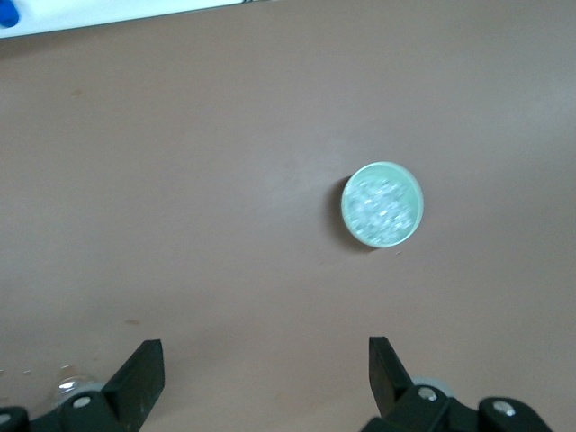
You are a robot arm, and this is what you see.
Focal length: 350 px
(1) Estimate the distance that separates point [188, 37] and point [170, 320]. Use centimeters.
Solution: 45.3 cm
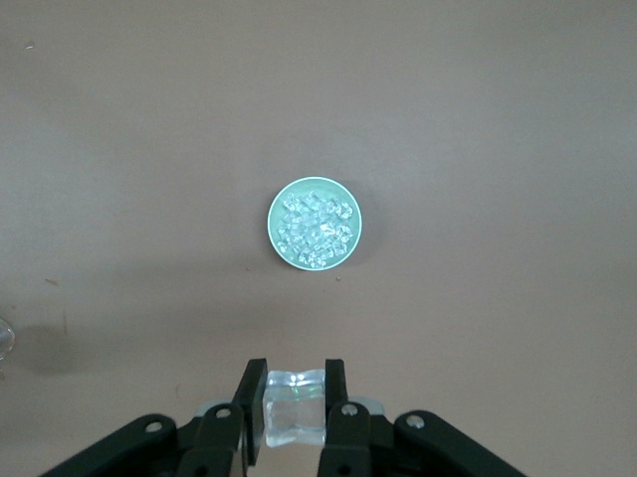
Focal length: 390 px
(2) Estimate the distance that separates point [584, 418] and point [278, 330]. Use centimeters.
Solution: 53.7 cm
